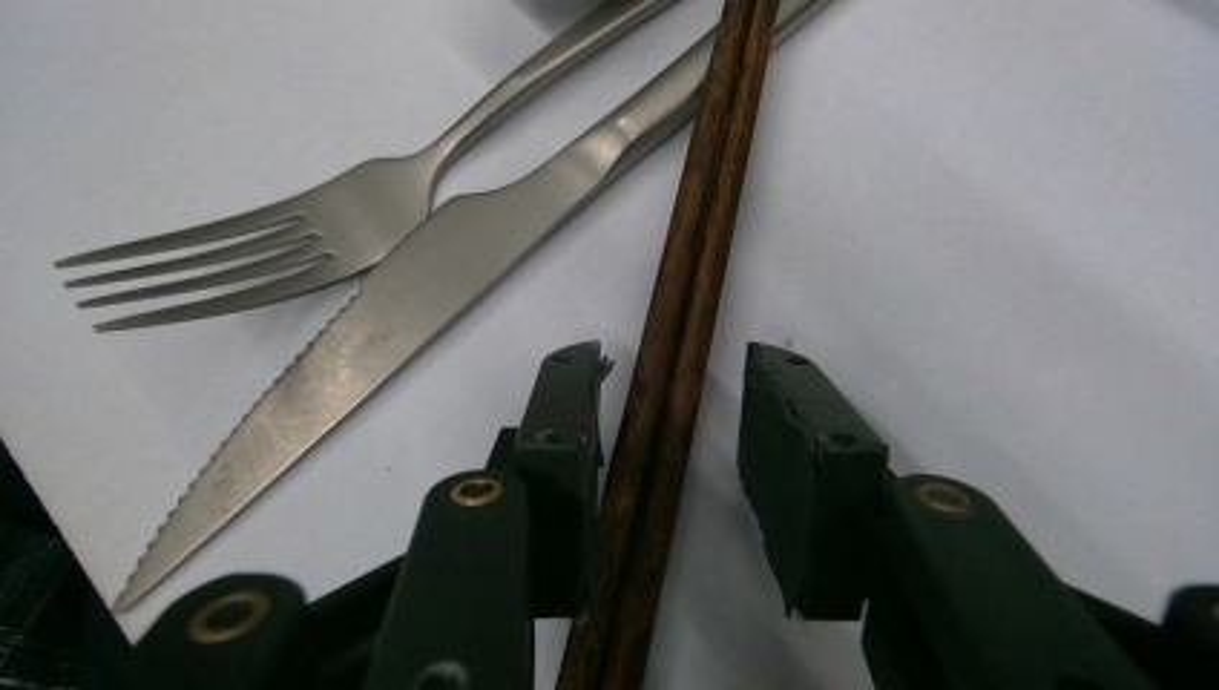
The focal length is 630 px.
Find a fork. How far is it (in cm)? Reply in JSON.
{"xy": [314, 237], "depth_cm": 12.8}
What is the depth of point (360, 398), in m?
0.117
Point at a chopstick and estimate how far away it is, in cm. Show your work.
Position in the image: (610, 633)
Edges: (643, 338), (707, 353)
Size in pixels = √((707 - 643)² + (353 - 338)²) = 66 px
Actual size ≈ 1.0 cm
Depth = focal length · actual size / size in pixels = 630 · 1.0 / 66 = 9.5 cm
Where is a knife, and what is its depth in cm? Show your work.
Position in the image: (475, 237)
Edges: (180, 500), (711, 33)
Size in pixels = √((711 - 180)² + (500 - 33)²) = 707 px
Actual size ≈ 14.1 cm
Depth = focal length · actual size / size in pixels = 630 · 14.1 / 707 = 12.6 cm
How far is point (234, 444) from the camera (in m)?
0.117
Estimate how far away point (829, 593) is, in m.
0.070
